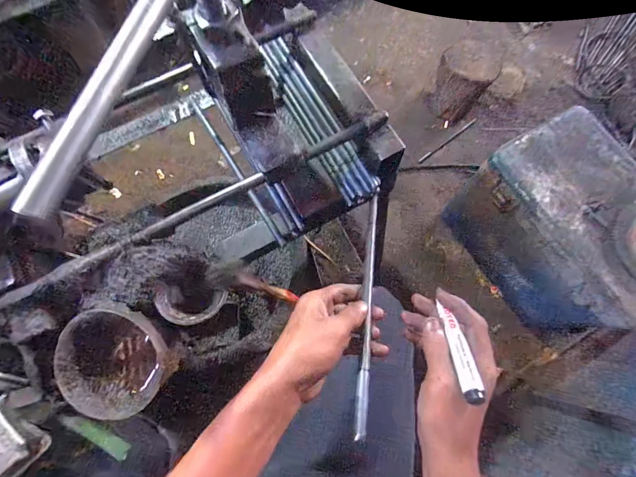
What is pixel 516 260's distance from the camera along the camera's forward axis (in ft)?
2.840

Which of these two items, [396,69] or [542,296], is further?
[396,69]

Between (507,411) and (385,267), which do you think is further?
(385,267)

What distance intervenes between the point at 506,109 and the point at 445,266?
0.730 m

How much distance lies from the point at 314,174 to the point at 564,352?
94.2 centimetres

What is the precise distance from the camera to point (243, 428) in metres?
0.270

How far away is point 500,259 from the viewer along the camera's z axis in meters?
0.903

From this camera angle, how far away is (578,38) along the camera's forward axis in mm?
1426

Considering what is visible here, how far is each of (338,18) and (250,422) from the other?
1600 millimetres

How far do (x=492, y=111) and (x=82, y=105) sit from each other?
4.704 ft

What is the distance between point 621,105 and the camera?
4.218 feet

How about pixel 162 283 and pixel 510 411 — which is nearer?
pixel 162 283

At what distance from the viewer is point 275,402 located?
276mm

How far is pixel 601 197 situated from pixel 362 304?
0.777 meters

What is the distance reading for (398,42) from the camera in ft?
4.650

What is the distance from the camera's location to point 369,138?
43.4 centimetres

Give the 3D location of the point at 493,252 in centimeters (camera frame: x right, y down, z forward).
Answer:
(48.8, 3.8, 91.0)

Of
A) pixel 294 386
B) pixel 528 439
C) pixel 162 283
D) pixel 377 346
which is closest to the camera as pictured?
pixel 294 386

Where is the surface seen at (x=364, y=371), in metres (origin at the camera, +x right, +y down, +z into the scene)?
(0.043, 0.124, 0.306)

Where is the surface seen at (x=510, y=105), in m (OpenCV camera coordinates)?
(0.778, -0.538, 1.325)

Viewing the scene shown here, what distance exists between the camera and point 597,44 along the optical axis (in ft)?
4.661

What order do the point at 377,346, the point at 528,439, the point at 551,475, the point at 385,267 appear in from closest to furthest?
the point at 377,346 → the point at 551,475 → the point at 528,439 → the point at 385,267

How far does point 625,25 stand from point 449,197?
1243 millimetres
